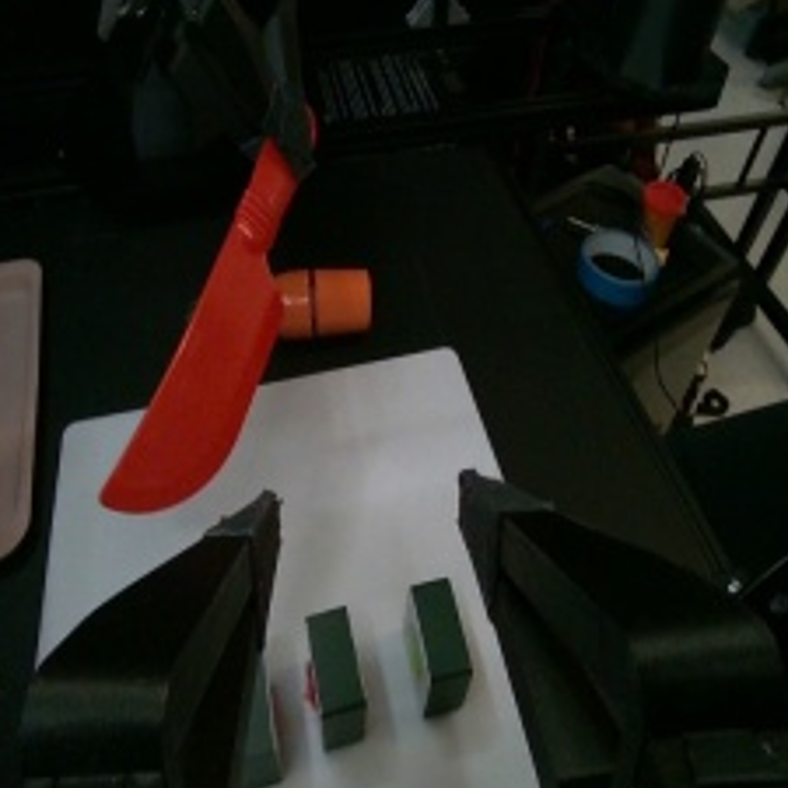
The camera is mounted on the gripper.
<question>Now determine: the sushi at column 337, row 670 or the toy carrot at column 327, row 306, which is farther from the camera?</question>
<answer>the toy carrot</answer>
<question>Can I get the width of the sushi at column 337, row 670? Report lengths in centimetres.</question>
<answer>approximately 2.0 centimetres</answer>
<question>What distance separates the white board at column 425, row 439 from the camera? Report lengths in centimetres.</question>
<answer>approximately 32.6 centimetres</answer>
